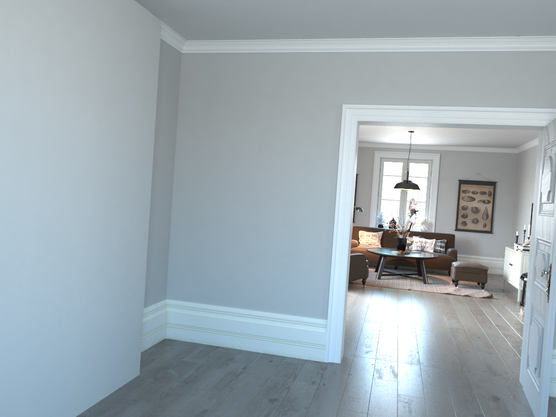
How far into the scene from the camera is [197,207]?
4434 millimetres

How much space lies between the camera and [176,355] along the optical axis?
403 cm

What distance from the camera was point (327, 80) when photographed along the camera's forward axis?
4138 mm

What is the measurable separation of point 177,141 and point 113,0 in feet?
5.53

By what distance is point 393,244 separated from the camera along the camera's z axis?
34.1 ft

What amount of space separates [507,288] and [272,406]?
6.96m

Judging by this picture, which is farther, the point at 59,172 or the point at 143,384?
the point at 143,384

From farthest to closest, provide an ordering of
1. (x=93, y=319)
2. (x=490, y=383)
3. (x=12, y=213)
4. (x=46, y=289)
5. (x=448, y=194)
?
(x=448, y=194), (x=490, y=383), (x=93, y=319), (x=46, y=289), (x=12, y=213)

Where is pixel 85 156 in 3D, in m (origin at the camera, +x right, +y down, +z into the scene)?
(-1.11, -0.28, 2.78)

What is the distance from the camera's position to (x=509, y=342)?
16.8ft

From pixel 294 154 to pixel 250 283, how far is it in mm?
1212

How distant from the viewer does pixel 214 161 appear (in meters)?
4.39

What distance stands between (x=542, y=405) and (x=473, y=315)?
335 centimetres

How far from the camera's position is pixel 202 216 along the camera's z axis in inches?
174

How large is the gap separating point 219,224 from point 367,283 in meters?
4.43

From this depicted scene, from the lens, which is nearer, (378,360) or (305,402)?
(305,402)

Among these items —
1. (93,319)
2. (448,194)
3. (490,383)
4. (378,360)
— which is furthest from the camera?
(448,194)

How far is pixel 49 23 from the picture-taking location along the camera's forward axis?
2424 mm

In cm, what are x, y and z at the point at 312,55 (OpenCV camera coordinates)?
(30, -130, 417)

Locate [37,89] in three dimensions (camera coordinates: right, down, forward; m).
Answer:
(-1.19, -0.57, 2.38)

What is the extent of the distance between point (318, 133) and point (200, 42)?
1.37 metres

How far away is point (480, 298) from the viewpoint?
297 inches
